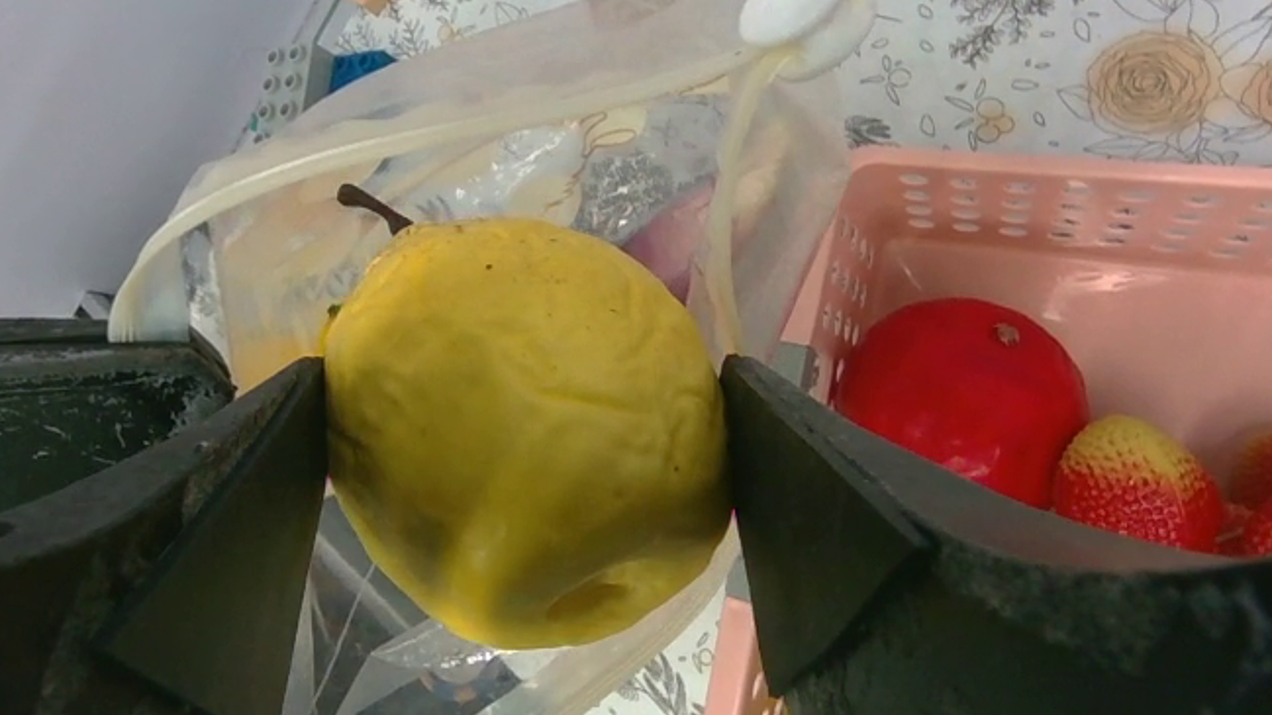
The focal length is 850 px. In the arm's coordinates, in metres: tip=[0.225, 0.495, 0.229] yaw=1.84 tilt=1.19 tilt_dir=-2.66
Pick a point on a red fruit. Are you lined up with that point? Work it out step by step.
Red fruit: at (967, 382)
Where the gripper would land if lowered vertically: (526, 378)
Gap right in the picture ~ 0.066 m
Gap up in the picture ~ 0.012 m
Picture right, in the arm's axes = (cos(yaw), sin(yaw)) = (cos(1.84), sin(1.84)) = (-0.266, 0.964)
Picture up, in the arm's axes = (-sin(yaw), cos(yaw)) = (-0.964, -0.266)
Move = gap right * picture right + gap up * picture up = 0.066 * (-0.266, 0.964) + 0.012 * (-0.964, -0.266) = (-0.029, 0.060) m
Goal = tip + move = (0.225, 0.495) + (-0.029, 0.060) = (0.196, 0.555) m
Distance to move = sqrt((-0.029)**2 + 0.060**2) = 0.067 m
Lined up (within 0.02 m)? 0.067 >= 0.02, so no
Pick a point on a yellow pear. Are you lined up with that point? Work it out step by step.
Yellow pear: at (526, 402)
Where the gripper would land if lowered vertically: (526, 378)
Gap right in the picture ~ 0.016 m
Gap up in the picture ~ -0.007 m
Picture right, in the arm's axes = (cos(yaw), sin(yaw)) = (cos(1.84), sin(1.84)) = (-0.266, 0.964)
Picture up, in the arm's axes = (-sin(yaw), cos(yaw)) = (-0.964, -0.266)
Move = gap right * picture right + gap up * picture up = 0.016 * (-0.266, 0.964) + (-0.007) * (-0.964, -0.266) = (0.002, 0.017) m
Goal = tip + move = (0.225, 0.495) + (0.002, 0.017) = (0.227, 0.512) m
Distance to move = sqrt(0.002**2 + 0.017**2) = 0.017 m
Lined up (within 0.02 m)? 0.017 < 0.02, so yes
